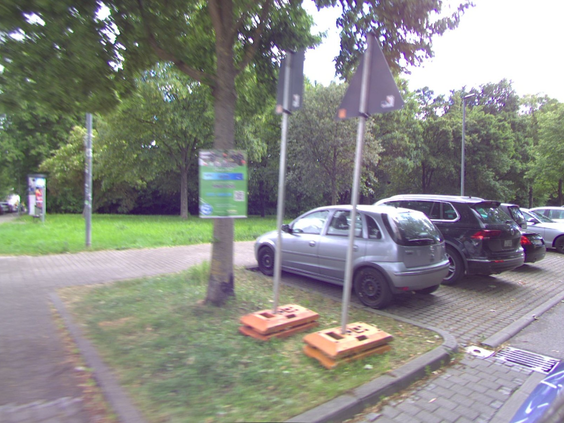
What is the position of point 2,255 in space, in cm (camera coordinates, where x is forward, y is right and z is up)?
(729, -597, -91)

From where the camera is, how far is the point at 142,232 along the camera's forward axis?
10.7 m

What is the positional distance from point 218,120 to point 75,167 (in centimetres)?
2623

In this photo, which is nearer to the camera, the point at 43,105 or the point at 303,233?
the point at 43,105

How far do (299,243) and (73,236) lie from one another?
21.7 feet

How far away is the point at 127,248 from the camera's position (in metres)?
8.80

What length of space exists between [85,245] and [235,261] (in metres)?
4.08

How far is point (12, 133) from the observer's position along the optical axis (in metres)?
35.4

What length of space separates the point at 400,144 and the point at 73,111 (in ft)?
87.3

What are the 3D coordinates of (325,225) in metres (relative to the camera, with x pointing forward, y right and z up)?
(5.91, 0.73, -0.23)

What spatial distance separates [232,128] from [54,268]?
4562 mm

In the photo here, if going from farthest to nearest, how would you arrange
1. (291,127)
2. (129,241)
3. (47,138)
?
1. (47,138)
2. (129,241)
3. (291,127)

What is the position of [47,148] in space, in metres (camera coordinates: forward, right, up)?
(36.07, -24.73, 6.35)

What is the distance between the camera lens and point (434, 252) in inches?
206

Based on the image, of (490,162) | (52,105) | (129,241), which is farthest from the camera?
(490,162)

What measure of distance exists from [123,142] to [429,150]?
24.6 meters

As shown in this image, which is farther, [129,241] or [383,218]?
[129,241]

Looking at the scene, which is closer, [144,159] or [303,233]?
[303,233]

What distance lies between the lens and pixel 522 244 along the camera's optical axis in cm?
690

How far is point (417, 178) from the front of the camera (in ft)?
134

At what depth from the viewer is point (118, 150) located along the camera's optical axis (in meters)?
22.6

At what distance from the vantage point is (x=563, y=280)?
23.8 feet

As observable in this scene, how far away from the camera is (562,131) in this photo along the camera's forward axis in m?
22.9
